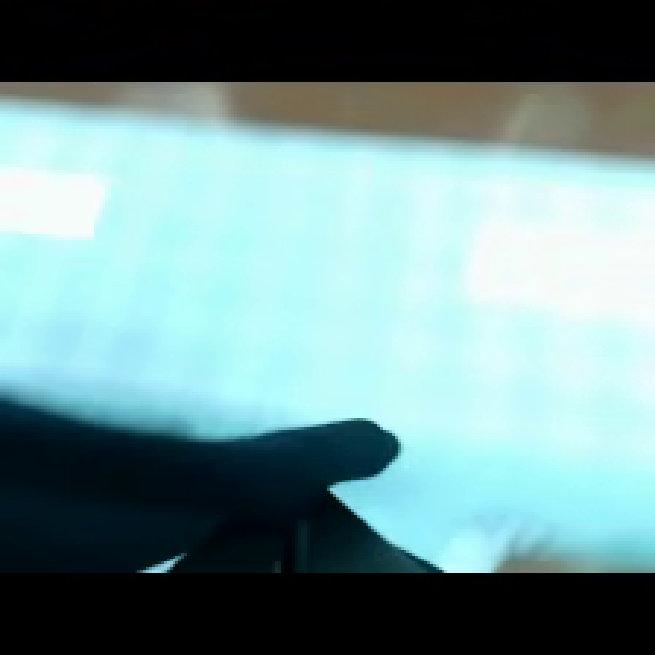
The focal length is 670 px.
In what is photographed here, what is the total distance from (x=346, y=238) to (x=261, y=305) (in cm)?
11.9

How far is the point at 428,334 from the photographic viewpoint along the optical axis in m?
0.655

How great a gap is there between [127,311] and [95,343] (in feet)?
0.153

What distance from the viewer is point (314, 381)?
64.3 cm

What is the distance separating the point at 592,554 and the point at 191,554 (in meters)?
0.521

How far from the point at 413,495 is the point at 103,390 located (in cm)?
31.1

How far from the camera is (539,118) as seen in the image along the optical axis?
2.362ft

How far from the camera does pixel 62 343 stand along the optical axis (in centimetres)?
68.1

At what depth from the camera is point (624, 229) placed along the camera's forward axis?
0.686 m

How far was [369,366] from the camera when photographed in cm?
64.5

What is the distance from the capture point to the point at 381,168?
74.3 centimetres

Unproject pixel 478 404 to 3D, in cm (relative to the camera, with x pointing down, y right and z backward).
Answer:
(3.8, 17.9, -61.8)

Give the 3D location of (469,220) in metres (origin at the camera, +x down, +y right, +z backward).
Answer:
(-0.152, 0.196, -0.709)

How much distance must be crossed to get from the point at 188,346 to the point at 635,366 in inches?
16.73

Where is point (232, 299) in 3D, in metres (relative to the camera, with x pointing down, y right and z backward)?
(-0.066, -0.053, -0.688)

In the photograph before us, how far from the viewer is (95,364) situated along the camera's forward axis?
66.9 centimetres

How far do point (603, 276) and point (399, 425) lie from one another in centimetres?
25.9

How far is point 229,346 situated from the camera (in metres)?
0.667
